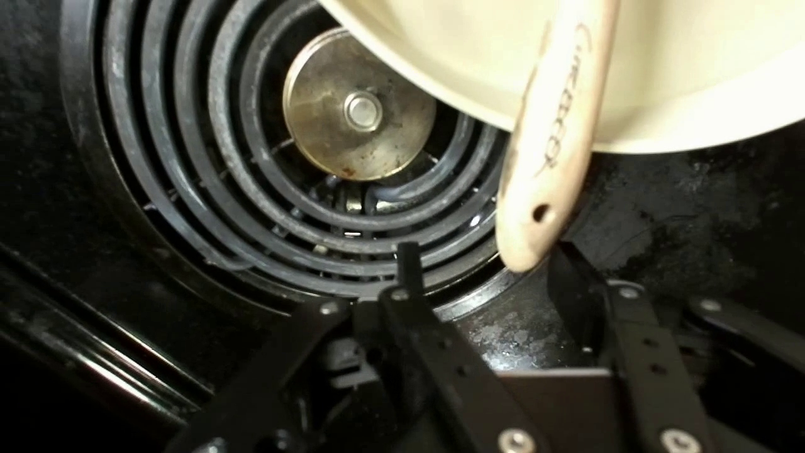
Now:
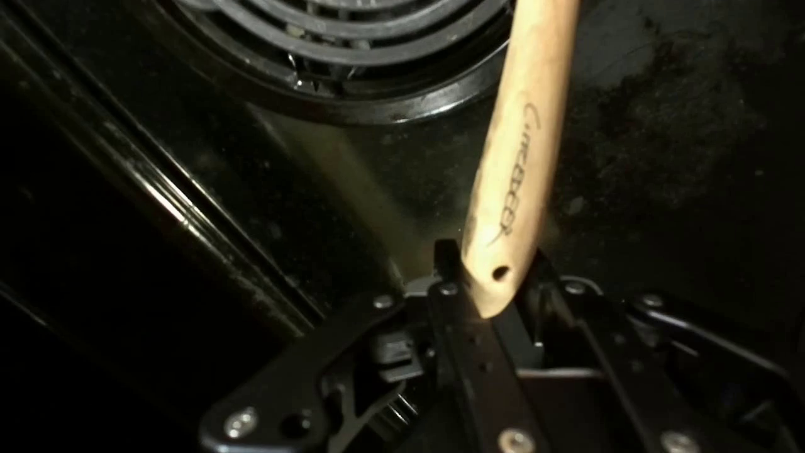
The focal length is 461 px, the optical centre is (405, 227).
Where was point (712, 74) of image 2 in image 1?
[703, 244]
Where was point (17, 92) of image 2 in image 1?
[62, 374]
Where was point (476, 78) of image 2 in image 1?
[500, 280]
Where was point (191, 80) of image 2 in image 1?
[230, 321]
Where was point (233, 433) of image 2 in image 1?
on the gripper
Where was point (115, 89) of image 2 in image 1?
[154, 340]
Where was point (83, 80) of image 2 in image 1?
[122, 340]
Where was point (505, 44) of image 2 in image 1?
hidden
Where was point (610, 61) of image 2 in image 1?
[615, 247]
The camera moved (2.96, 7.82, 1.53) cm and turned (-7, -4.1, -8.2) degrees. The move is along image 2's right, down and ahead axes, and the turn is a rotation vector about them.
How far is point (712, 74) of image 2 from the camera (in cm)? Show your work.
Same point in image 1: (703, 244)
Lens distortion: small
Corrected for the turn = (703, 244) rotated by (7, 4.1, 8.2) degrees = (749, 234)
Shift in y = 234 - 74 = 160 px
Pixels from centre = 234 - 227 = 7 px
Depth = (focal length * move down - pixels from centre * move ahead) / shift = (461 * 7.82 - 7 * 1.53) / 160 = (3605.02 - 10.71) / 160 = 3594.31 / 160 = 22.5 cm
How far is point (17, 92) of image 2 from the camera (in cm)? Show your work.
Same point in image 1: (62, 374)
Lens distortion: small
Corrected for the turn = (62, 374) rotated by (7, 4.1, 8.2) degrees = (106, 265)
Shift in y = 265 - 92 = 173 px
Pixels from centre = 265 - 227 = 38 px
Depth = (focal length * move down - pixels from centre * move ahead) / shift = (461 * 7.82 - 38 * 1.53) / 173 = (3605.02 - 58.14) / 173 = 3546.88 / 173 = 20.5 cm
